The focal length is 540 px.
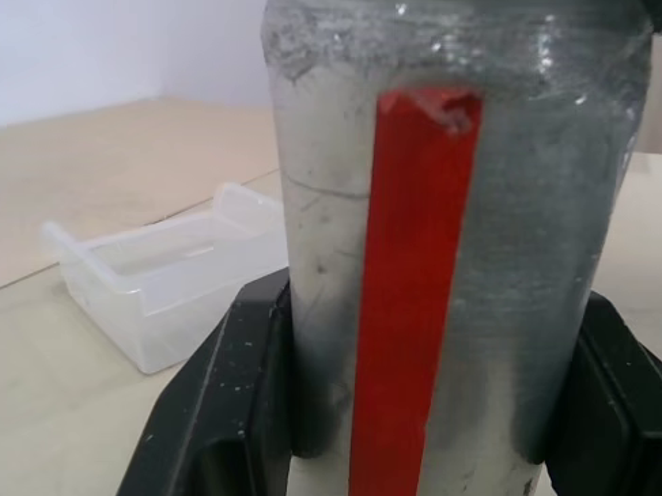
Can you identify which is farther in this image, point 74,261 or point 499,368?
point 74,261

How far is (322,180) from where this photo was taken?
0.062 m

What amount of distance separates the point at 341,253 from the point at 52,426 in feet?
0.580

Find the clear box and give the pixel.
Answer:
(165, 275)

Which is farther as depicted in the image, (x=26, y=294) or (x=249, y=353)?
(x=26, y=294)

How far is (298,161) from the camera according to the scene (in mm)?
63

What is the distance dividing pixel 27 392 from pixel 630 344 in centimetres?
21.6

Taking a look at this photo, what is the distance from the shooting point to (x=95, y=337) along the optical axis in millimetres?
242

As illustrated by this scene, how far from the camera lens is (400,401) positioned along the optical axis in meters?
0.066

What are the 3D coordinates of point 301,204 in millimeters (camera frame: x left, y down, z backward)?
(3, -5, -64)

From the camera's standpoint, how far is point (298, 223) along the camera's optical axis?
0.066 m

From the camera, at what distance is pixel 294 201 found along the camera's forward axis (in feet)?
0.215

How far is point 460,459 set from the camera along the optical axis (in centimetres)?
7.1

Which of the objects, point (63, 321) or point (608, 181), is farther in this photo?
point (63, 321)

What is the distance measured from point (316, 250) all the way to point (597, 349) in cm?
3.9

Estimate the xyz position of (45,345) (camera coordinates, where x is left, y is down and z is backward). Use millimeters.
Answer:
(125, 43, -238)

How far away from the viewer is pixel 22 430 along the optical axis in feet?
0.628
